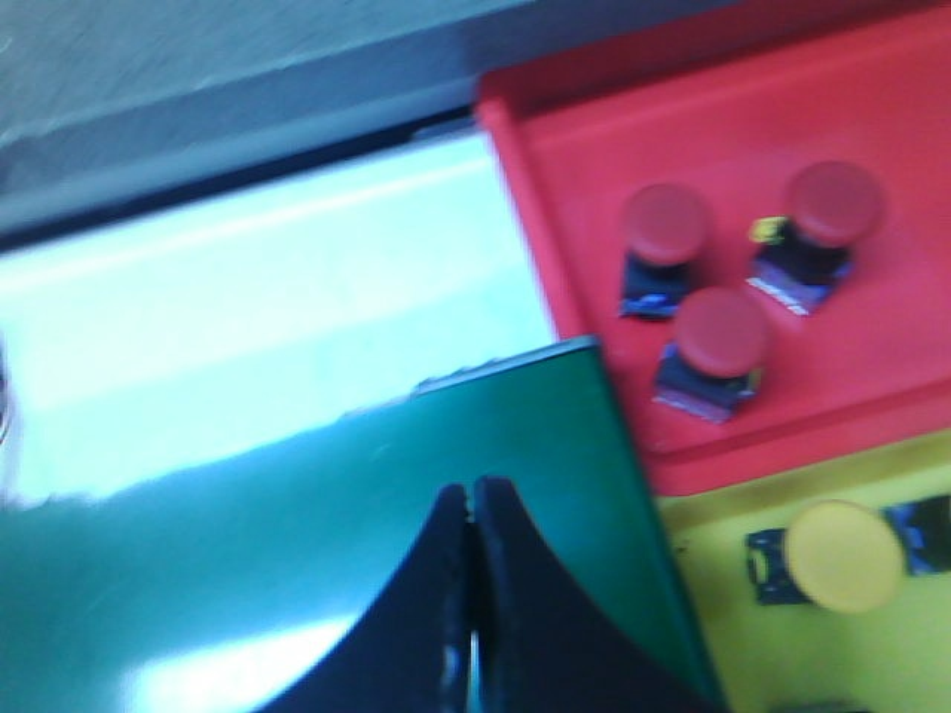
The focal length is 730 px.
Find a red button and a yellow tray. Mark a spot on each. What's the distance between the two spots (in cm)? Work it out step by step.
Red button: pixel (721, 333), depth ≈ 28.6 cm
Yellow tray: pixel (788, 654), depth ≈ 31.4 cm
Difference across the image ≈ 14.1 cm
Depth difference = 31.4 − 28.6 = 2.8 cm
Distance = √(difference across the image² + depth difference²) = √(14.1² + 2.8²) = 14.4 cm
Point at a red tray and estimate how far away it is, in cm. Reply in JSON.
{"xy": [856, 378], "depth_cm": 35.1}
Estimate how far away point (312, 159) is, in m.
0.437
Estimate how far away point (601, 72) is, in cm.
40.6
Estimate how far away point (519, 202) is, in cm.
37.4
